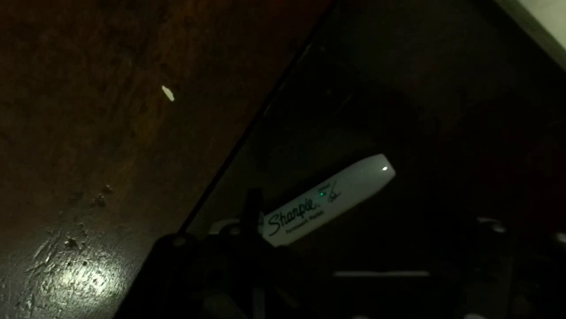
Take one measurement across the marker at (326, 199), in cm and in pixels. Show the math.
Actual size ≈ 2.0 cm
Edge pixels: (317, 184), (336, 216)
Apparent size = √((336 − 317)² + (216 − 184)²) = 37 px
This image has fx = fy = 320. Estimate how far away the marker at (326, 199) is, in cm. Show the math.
Distance from the camera = focal length × actual size ÷ apparent size = 320 × 2.0 ÷ 37 = 17.3 cm
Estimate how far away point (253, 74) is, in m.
0.159
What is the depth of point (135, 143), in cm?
17.9
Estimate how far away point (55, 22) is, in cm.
15.5
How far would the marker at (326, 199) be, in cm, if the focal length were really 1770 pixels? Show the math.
Distance from the camera = focal length × actual size ÷ apparent size = 1770 × 2.0 ÷ 37 = 95.7 cm
